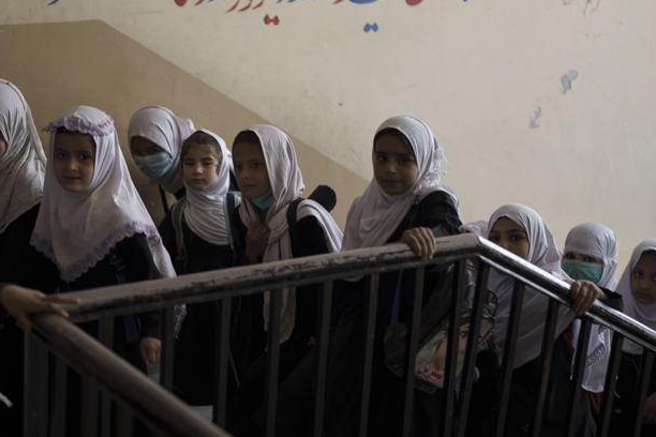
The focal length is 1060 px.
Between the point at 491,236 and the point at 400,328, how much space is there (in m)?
1.05

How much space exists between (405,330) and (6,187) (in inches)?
51.9

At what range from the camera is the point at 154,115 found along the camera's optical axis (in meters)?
4.26

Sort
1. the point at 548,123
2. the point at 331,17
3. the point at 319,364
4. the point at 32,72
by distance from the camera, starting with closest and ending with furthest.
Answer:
the point at 319,364, the point at 32,72, the point at 331,17, the point at 548,123

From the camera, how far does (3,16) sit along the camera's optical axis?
4078mm

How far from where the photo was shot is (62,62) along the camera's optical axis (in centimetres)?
423

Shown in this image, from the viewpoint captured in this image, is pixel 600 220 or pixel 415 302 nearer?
pixel 415 302

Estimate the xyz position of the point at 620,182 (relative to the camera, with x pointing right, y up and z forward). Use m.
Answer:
(1.77, 0.22, 6.56)

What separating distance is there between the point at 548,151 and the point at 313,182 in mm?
1679

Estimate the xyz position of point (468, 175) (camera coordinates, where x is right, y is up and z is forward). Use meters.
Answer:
(0.75, 0.23, 5.72)

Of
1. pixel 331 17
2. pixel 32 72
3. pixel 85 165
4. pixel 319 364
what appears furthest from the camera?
pixel 331 17

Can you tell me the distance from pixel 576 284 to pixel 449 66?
3.30m

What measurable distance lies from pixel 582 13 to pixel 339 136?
1.84 m

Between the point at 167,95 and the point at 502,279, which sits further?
the point at 167,95

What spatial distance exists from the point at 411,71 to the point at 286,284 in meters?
3.58

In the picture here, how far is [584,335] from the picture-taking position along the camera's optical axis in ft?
8.01

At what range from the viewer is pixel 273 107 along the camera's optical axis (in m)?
4.92

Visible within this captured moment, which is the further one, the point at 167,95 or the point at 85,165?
the point at 167,95

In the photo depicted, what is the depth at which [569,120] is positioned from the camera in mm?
6208

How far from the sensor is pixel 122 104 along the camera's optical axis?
14.5 feet

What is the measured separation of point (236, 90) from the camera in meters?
4.77

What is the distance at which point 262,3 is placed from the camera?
4.80 metres

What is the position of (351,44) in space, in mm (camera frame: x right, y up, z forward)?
(109, 836, 5136)
